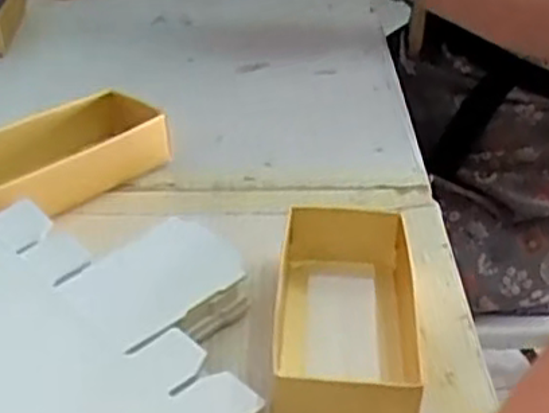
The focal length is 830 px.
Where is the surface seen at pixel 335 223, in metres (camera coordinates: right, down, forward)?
(0.029, 0.008, 0.395)

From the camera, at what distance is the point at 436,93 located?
2.750 feet

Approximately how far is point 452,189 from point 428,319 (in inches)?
18.28

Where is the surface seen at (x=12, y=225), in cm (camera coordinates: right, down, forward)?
(-12.2, 0.9, 38.9)

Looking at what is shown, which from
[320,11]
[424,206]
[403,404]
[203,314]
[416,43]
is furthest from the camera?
[416,43]

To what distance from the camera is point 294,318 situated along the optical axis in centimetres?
38.1

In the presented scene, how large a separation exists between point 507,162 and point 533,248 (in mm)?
88

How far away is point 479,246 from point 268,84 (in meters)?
0.319

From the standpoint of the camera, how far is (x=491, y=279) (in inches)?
31.40

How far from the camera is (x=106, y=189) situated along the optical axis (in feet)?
1.507

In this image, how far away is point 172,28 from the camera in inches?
27.17

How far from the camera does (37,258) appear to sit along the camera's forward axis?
375mm

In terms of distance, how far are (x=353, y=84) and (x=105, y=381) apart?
33.0 cm

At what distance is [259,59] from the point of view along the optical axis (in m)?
0.616

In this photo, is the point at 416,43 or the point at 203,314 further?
the point at 416,43

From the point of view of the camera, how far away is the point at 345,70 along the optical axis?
60.0 cm

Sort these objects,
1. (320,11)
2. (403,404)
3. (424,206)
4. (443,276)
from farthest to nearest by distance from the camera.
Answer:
(320,11)
(424,206)
(443,276)
(403,404)

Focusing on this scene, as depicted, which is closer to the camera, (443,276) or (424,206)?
(443,276)

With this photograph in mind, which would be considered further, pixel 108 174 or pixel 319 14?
pixel 319 14

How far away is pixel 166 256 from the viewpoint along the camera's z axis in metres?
0.373

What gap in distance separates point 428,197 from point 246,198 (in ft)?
0.333

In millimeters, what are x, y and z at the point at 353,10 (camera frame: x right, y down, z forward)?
(71, -176, 737)

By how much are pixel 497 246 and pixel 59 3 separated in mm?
472
